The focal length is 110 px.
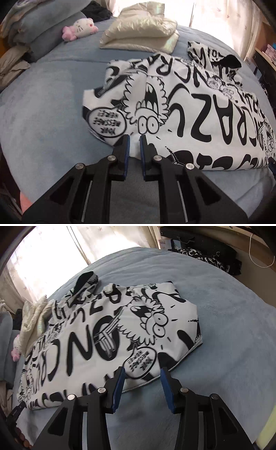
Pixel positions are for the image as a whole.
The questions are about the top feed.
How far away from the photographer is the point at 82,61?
1.152ft

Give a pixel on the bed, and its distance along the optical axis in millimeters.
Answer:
(43, 107), 215 millimeters

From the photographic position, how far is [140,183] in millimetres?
124

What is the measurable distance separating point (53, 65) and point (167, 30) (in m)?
0.519

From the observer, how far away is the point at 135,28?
32.2cm

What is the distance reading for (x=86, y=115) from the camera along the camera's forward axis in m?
0.153

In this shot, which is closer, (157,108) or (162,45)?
(157,108)

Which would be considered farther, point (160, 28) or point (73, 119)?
point (160, 28)

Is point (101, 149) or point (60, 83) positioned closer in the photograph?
point (101, 149)

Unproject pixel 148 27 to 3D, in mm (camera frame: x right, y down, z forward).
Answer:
(51, -307, 308)

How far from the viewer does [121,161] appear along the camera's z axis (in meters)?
0.077

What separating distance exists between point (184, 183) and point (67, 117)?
0.786ft

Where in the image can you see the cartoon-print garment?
[190, 96]

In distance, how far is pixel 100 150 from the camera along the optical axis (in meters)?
0.165

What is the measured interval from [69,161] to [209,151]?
0.238 meters

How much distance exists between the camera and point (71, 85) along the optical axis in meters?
0.268

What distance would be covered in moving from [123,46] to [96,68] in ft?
0.543

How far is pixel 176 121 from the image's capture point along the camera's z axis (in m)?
0.168

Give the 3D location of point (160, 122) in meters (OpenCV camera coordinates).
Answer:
(0.042, 0.021, 0.170)
